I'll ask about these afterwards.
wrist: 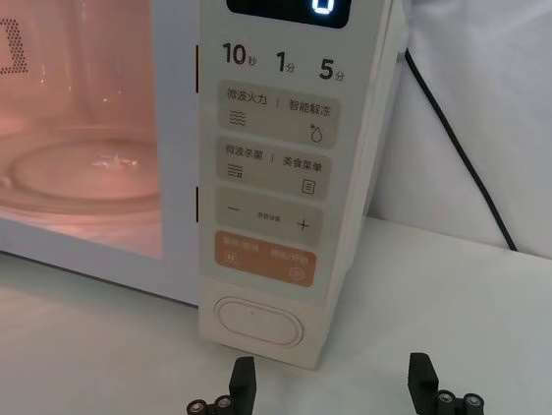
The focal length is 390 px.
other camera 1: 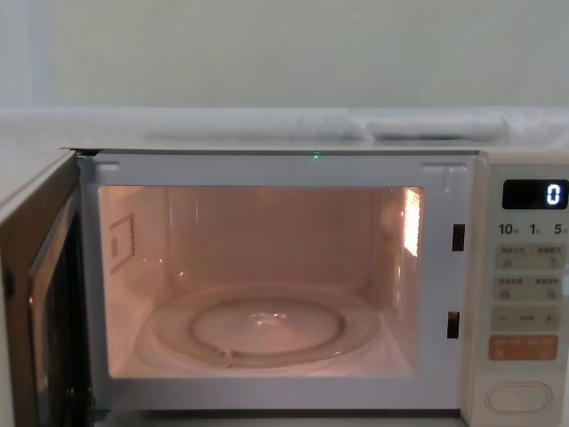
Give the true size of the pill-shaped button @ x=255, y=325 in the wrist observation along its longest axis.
5.7 centimeters
